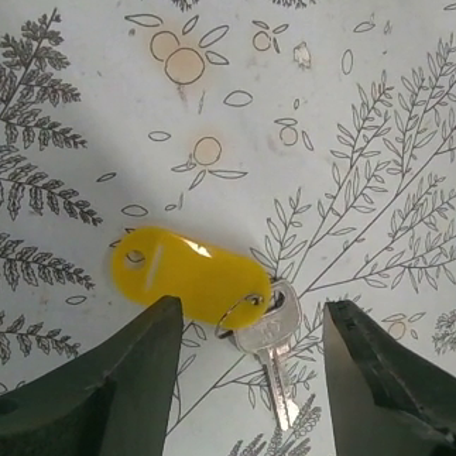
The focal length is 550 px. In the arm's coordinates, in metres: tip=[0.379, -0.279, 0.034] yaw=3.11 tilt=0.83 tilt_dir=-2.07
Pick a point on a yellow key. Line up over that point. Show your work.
Yellow key: at (223, 290)
Spot straight below the gripper: (227, 297)
Offset right in the picture ≈ -0.001 m
Offset up in the picture ≈ 0.002 m
Picture right, in the arm's axes = (cos(yaw), sin(yaw)) = (cos(3.11), sin(3.11)) = (-1.000, 0.032)
Picture up, in the arm's axes = (-sin(yaw), cos(yaw)) = (-0.032, -1.000)
Move = offset right × picture right + offset up × picture up = -0.001 × (-1.000, 0.032) + 0.002 × (-0.032, -1.000) = (0.001, -0.002) m
Target = tip + move = (0.379, -0.279) + (0.001, -0.002) = (0.380, -0.281) m
Length of the move = √(0.001² + (-0.002)²) = 0.002 m
Lined up before the move (within 0.02 m)? 0.002 < 0.02, so yes
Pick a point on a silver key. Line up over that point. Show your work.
Silver key: at (267, 339)
Spot straight below the gripper: (227, 297)
Offset right in the picture ≈ 0.016 m
Offset up in the picture ≈ -0.017 m
Picture right, in the arm's axes = (cos(yaw), sin(yaw)) = (cos(3.11), sin(3.11)) = (-1.000, 0.032)
Picture up, in the arm's axes = (-sin(yaw), cos(yaw)) = (-0.032, -1.000)
Move = offset right × picture right + offset up × picture up = 0.016 × (-1.000, 0.032) + (-0.017) × (-0.032, -1.000) = (-0.015, 0.018) m
Target = tip + move = (0.379, -0.279) + (-0.015, 0.018) = (0.364, -0.261) m
Length of the move = √((-0.015)² + 0.018²) = 0.023 m
Lined up before the move (within 0.02 m)? 0.023 ≥ 0.02, so no
